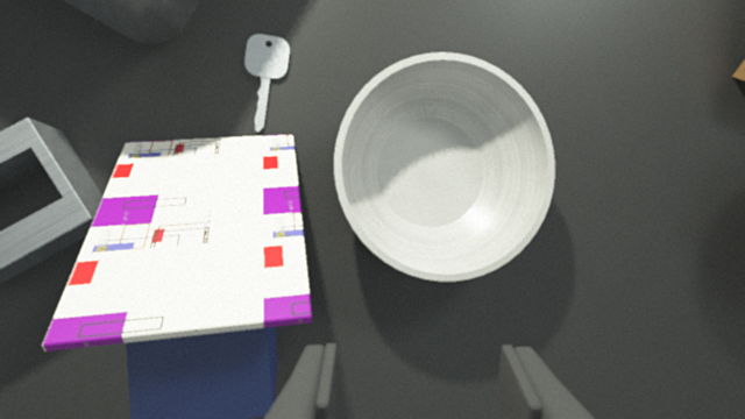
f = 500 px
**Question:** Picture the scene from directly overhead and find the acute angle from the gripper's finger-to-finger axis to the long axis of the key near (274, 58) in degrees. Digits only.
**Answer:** 83

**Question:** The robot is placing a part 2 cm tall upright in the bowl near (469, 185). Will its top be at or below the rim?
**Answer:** yes

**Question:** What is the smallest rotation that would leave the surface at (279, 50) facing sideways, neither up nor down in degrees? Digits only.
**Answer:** 90

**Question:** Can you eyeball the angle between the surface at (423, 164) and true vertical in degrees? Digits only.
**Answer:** 90

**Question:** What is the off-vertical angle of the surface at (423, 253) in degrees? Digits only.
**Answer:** 44

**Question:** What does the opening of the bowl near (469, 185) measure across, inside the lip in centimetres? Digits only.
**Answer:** 12

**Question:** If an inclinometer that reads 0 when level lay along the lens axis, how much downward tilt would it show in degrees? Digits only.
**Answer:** 81

